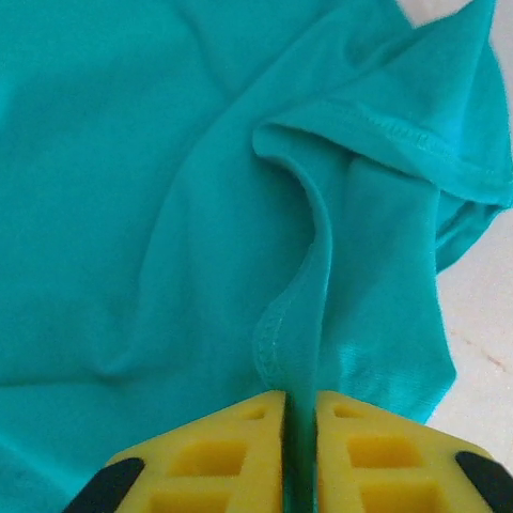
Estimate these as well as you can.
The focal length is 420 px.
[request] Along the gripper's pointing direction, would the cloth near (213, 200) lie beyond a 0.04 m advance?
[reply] Yes
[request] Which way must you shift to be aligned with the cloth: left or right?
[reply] Left.
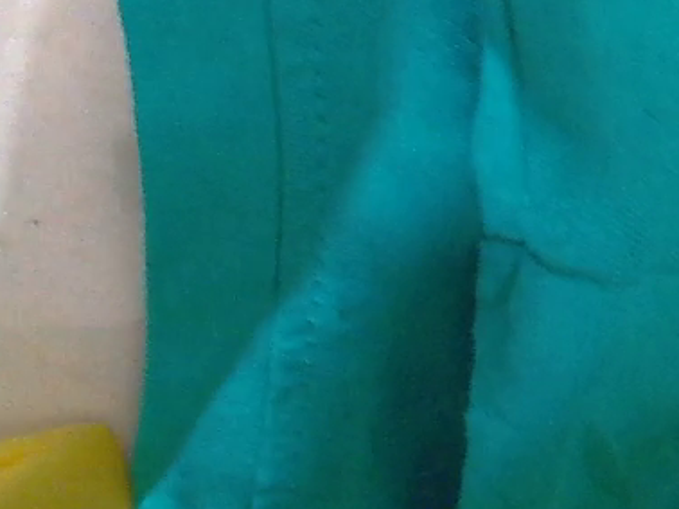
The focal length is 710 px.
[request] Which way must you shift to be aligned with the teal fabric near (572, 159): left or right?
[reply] Right.
